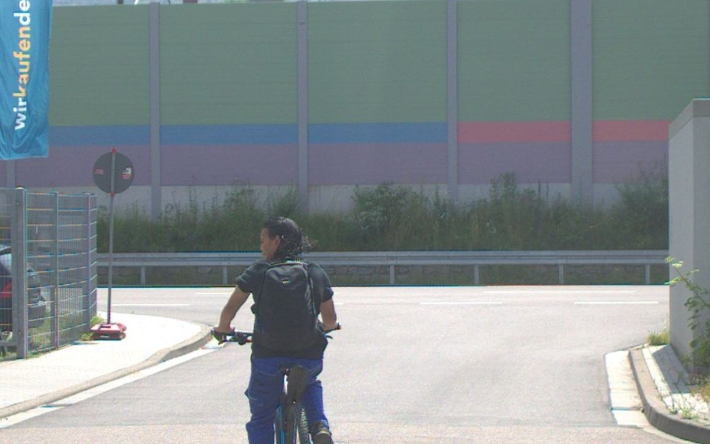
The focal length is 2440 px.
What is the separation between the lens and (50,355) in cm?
3004

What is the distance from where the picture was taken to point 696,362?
28128mm

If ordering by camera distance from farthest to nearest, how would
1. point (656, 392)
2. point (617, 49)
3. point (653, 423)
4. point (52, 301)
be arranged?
point (617, 49) > point (52, 301) > point (656, 392) > point (653, 423)

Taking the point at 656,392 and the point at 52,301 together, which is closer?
the point at 656,392

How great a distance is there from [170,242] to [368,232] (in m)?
4.92

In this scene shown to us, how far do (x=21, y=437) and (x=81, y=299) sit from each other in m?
13.2

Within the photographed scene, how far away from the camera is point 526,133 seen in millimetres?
60693

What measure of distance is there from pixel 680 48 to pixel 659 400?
36754mm

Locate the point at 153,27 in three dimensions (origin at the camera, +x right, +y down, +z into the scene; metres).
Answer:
(-5.08, -4.89, 61.87)

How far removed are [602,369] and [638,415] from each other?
650cm

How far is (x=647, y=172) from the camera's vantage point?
60270mm

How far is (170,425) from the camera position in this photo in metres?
20.8

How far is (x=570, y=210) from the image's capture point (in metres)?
60.0

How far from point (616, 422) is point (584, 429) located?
0.98 meters

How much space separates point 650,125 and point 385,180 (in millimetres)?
6660

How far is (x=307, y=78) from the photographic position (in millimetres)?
61370

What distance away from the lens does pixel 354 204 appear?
201 feet

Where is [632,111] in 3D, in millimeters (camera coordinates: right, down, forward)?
(6826, -2704, 60332)

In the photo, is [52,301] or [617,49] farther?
[617,49]

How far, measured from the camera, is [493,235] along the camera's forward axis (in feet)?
196

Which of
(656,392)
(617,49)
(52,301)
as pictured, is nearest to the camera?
(656,392)

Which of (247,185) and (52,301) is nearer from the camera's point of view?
(52,301)

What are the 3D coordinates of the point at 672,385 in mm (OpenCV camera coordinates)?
(3237, 1646, 24917)
